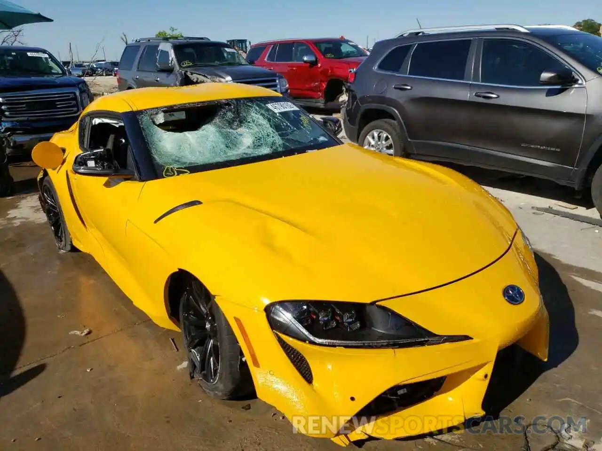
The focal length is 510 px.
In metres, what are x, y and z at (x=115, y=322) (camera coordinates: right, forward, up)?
(-1.29, 3.55, -0.68)

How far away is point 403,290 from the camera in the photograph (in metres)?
2.12

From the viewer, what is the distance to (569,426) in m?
2.37

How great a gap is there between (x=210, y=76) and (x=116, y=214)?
25.1 ft

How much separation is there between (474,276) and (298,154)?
1616 mm

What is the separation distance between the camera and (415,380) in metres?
1.98

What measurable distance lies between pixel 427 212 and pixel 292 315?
1030mm

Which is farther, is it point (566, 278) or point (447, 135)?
point (447, 135)

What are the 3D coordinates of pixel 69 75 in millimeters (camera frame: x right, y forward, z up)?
(-4469, 9844, 2890)

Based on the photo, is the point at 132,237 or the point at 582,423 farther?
the point at 132,237

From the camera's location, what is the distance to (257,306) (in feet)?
6.88

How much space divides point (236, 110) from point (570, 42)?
3639 mm

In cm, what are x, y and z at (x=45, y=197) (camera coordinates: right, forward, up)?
(-242, 482, 27)

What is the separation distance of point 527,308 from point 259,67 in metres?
9.79

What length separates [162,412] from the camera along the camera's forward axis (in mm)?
2629

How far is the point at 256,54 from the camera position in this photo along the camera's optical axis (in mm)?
14703

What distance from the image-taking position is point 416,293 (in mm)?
2115

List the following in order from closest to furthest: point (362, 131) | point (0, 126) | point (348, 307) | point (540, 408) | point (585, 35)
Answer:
1. point (348, 307)
2. point (540, 408)
3. point (585, 35)
4. point (362, 131)
5. point (0, 126)

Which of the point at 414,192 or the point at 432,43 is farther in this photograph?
the point at 432,43

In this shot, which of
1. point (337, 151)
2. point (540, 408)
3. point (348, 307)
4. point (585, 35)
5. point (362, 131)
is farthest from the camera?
point (362, 131)

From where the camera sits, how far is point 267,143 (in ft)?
11.6

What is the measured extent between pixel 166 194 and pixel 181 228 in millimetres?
378

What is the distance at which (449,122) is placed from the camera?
5855mm
